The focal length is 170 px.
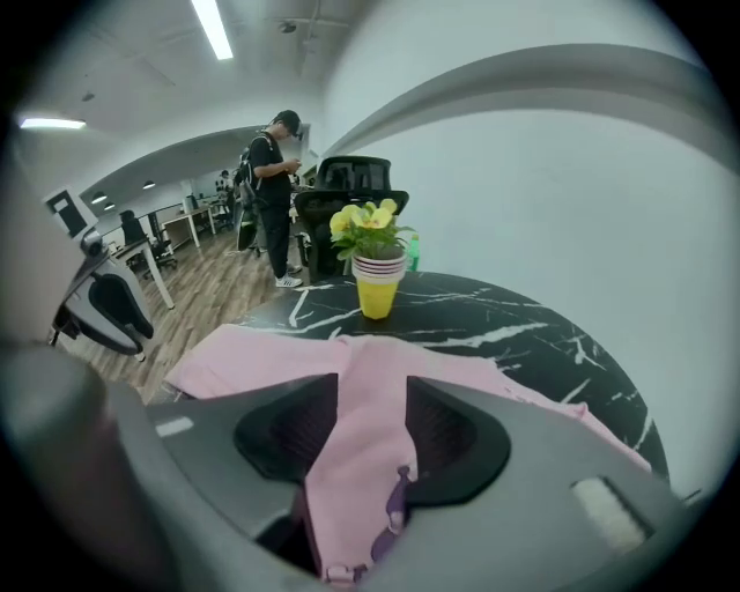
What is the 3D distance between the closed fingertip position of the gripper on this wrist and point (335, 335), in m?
0.142

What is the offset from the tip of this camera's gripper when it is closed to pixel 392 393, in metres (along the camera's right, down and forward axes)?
(0.025, 0.047, 0.050)

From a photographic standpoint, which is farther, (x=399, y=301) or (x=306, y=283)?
(x=306, y=283)

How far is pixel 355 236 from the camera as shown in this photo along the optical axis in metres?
0.217

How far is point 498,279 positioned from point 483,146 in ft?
1.945

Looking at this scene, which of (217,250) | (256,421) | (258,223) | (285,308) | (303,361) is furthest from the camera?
(217,250)

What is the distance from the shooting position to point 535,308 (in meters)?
0.314

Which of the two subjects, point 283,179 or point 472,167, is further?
point 283,179

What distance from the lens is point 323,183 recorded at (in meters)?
0.645

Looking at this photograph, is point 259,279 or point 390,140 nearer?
point 390,140

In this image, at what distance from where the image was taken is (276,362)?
175 millimetres

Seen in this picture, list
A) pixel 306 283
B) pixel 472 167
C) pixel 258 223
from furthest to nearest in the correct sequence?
1. pixel 306 283
2. pixel 258 223
3. pixel 472 167

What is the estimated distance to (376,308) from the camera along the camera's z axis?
258 mm

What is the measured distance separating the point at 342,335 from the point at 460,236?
820 millimetres

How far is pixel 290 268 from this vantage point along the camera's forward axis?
1.894 metres

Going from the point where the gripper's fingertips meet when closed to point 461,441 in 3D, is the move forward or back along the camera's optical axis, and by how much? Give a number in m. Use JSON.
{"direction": "back", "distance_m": 0.054}

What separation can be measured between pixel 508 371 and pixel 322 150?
3635mm

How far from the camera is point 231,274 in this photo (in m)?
1.807

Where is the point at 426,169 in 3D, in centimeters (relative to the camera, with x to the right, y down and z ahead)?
(30.9, -72.9, 89.9)

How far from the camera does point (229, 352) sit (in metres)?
0.184

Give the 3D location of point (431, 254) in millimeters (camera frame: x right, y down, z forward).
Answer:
(353, -223, 1033)

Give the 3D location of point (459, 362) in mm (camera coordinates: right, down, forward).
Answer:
(106, 89, 197)

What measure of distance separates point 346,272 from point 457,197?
29.21 inches

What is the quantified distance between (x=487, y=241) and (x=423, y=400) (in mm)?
819

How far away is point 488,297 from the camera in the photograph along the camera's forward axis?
340 mm

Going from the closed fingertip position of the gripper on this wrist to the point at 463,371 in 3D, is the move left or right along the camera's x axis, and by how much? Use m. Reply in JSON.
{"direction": "right", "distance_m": 0.112}

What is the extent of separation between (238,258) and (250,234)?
4.056 ft
